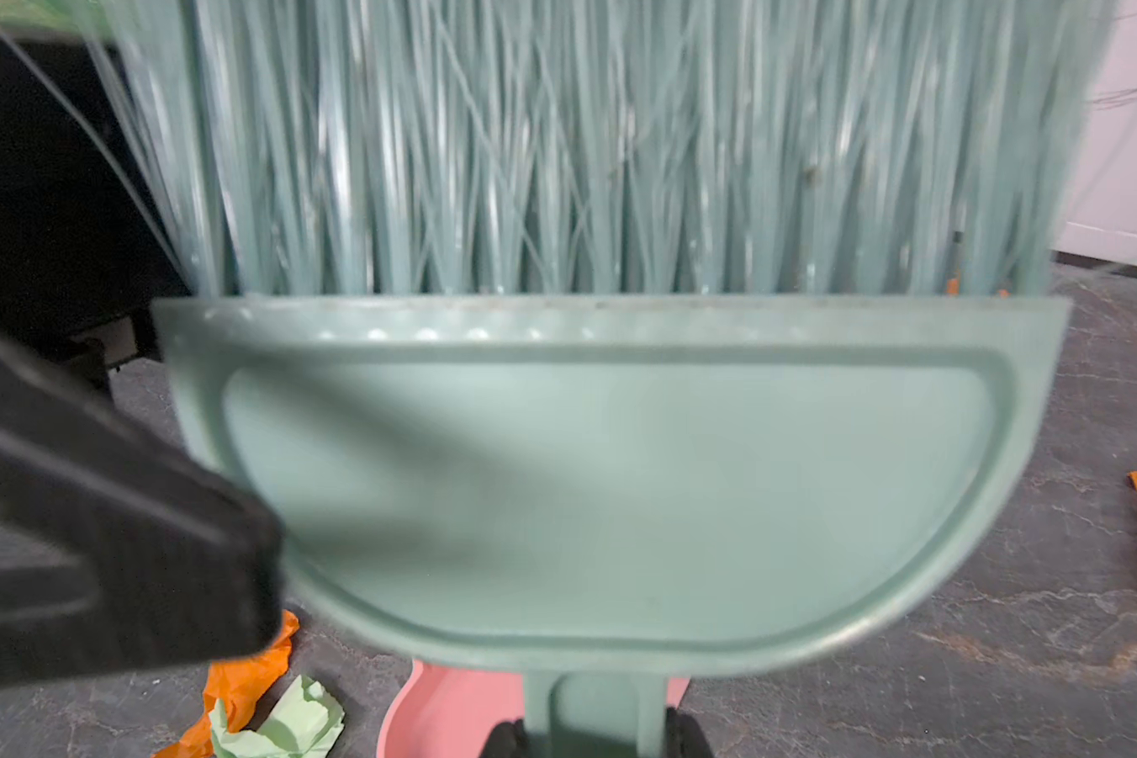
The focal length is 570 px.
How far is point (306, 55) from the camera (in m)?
0.07
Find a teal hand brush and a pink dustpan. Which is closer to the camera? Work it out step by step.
Teal hand brush: at (584, 190), depth ≈ 7.0 cm
Pink dustpan: at (449, 706), depth ≈ 32.4 cm
Depths: 7.0 < 32.4
Closer: teal hand brush
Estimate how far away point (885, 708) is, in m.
0.30
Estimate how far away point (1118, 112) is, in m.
0.41
